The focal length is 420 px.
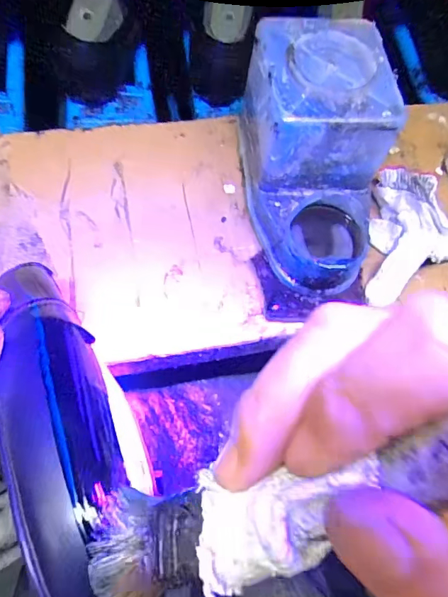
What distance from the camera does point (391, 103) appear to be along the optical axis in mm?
307

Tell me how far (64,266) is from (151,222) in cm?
8.5

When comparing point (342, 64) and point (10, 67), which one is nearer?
point (342, 64)

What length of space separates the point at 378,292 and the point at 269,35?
0.227 metres

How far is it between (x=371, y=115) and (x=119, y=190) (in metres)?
0.224

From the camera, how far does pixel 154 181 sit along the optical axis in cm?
39.9

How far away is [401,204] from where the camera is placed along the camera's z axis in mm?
383

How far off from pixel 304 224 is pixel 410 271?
0.101 m

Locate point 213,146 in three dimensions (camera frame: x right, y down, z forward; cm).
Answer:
(-1.0, -15.0, 41.8)

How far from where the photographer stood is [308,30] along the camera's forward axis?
1.071ft

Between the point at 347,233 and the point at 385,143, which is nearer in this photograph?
the point at 385,143

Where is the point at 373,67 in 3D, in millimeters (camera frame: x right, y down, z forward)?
(113, -173, 318)

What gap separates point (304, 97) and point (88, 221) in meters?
0.210

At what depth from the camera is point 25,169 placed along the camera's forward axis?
393mm

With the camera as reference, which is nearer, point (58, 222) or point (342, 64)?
point (342, 64)

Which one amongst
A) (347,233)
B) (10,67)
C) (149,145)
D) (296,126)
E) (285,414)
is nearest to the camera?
(285,414)

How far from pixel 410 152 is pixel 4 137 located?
406 millimetres

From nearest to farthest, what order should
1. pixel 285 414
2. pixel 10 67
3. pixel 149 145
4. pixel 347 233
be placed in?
pixel 285 414
pixel 347 233
pixel 149 145
pixel 10 67

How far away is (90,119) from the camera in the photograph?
451mm

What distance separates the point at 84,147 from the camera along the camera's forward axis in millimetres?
407

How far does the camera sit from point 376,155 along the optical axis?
1.089 ft

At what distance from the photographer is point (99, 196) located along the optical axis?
391 millimetres

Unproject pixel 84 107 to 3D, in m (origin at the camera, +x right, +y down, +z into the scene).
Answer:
(-0.153, -0.209, 0.464)
